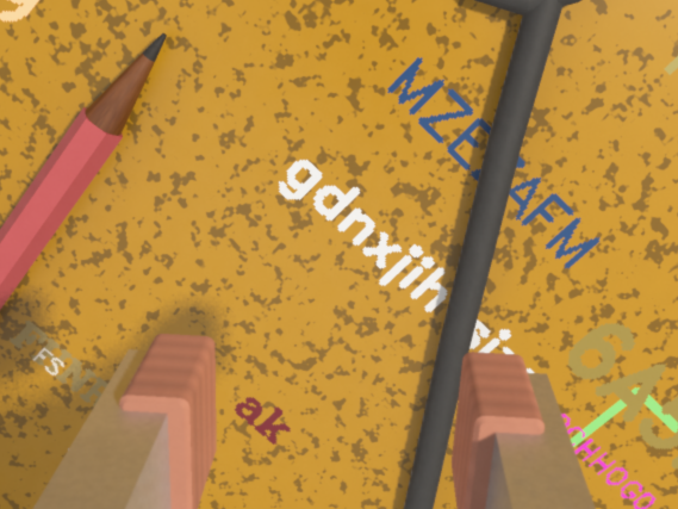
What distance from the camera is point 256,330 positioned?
0.635 feet

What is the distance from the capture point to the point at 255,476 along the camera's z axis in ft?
0.68

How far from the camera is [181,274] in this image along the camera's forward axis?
0.624 ft

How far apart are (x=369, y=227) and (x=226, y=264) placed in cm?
3.3

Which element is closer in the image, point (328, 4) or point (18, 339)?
point (328, 4)

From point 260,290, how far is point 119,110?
4.9 cm

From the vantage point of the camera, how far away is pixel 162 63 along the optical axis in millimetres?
174

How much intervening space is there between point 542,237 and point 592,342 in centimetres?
2.8

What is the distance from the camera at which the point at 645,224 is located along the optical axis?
0.18 m

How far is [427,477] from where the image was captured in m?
0.20

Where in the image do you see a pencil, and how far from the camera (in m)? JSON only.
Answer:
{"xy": [29, 228], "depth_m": 0.179}

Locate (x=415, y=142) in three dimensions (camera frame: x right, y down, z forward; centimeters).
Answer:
(1.6, -2.4, 17.6)

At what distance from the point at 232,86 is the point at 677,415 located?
12.5 cm

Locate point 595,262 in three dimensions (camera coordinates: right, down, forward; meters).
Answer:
(0.056, 0.002, 0.181)

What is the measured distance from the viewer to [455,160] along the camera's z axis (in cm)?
17.6

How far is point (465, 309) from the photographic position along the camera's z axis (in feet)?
0.59
